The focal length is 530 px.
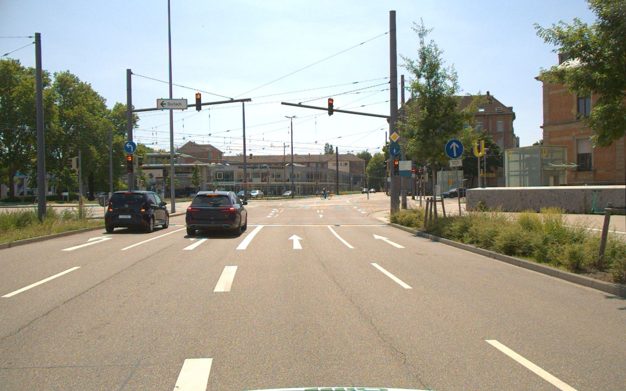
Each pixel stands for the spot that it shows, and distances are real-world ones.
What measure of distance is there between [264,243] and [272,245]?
50cm

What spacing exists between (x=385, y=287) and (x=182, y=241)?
8.97 m

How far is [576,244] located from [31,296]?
9.22 m

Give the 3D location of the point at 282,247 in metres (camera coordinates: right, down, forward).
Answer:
(-0.99, 1.46, 14.68)

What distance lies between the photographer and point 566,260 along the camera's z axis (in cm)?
1013

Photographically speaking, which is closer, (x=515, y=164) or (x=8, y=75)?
(x=515, y=164)

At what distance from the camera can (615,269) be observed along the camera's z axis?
865cm

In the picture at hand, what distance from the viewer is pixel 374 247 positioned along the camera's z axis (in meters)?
14.8

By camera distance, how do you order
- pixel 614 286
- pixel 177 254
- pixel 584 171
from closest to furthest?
1. pixel 614 286
2. pixel 177 254
3. pixel 584 171

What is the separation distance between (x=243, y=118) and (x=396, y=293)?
69.3m

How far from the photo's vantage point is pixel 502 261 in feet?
38.2

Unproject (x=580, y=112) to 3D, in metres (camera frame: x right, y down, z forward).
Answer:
(4.61, -1.34, 9.25)

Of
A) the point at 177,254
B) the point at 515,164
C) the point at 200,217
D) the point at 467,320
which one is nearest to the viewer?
the point at 467,320

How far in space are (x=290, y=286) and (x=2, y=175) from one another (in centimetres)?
7522

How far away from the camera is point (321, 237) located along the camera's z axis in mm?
17976

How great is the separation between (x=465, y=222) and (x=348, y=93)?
47.2 ft

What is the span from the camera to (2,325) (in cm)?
598

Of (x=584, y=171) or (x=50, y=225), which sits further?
(x=584, y=171)

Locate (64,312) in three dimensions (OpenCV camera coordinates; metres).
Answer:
(-3.16, 1.43, 6.56)

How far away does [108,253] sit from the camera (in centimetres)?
1265

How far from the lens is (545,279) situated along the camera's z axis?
9455 mm

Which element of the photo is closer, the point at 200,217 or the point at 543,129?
the point at 200,217

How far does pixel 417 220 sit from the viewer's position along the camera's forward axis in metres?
21.7
